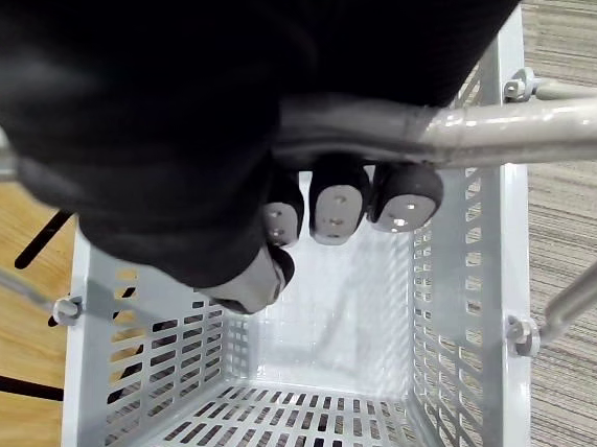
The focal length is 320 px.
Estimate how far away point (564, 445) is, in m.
0.464
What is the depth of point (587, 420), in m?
0.476
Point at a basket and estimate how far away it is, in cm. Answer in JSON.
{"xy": [379, 380], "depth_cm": 37.5}
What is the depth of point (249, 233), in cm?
7.4
